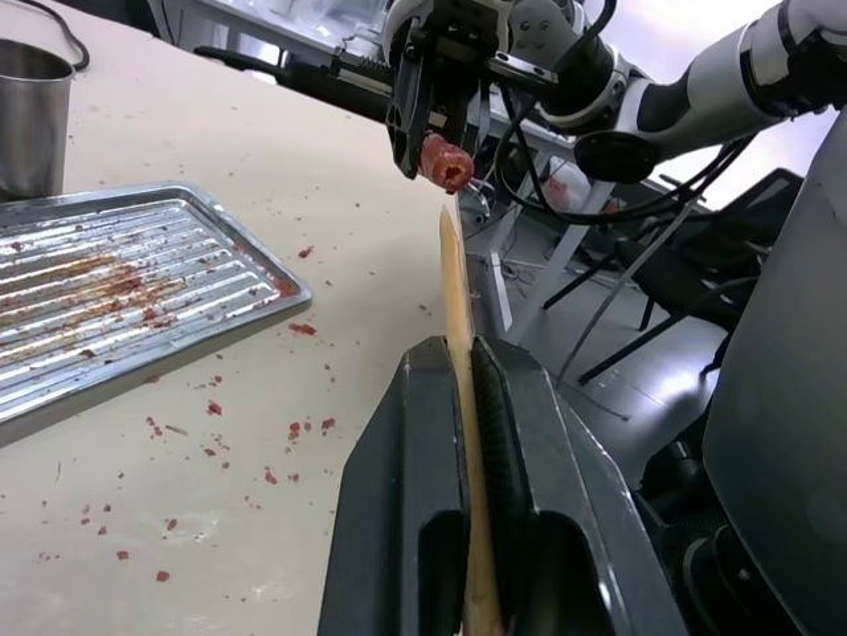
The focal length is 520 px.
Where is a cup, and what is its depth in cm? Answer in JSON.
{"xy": [24, 119], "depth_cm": 27.1}
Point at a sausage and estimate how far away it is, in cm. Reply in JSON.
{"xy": [454, 175], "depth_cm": 25.4}
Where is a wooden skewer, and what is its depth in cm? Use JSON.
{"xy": [481, 595], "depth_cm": 6.5}
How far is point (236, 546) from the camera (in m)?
0.192
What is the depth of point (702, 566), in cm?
31.3
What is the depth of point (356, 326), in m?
0.320
